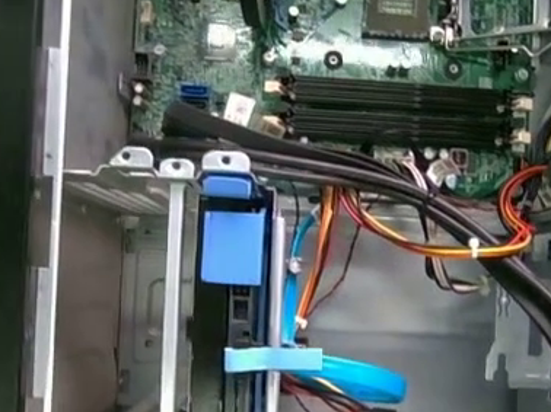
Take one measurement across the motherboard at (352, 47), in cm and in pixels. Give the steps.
Real size ≈ 24.7 cm
Edge pixels: (136, 27), (534, 65)
Apparent size = √((534 − 136)² + (65 − 27)²) = 400 px
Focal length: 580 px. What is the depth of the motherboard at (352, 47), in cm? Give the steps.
Distance from the camera = focal length × real size ÷ apparent size = 580 × 24.7 ÷ 400 = 35.8 cm
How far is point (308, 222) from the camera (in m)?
0.30
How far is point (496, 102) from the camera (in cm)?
35.5
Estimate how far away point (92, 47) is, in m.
0.29
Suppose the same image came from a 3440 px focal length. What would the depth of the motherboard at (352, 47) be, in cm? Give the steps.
Distance from the camera = focal length × real size ÷ apparent size = 3440 × 24.7 ÷ 400 = 212.4 cm
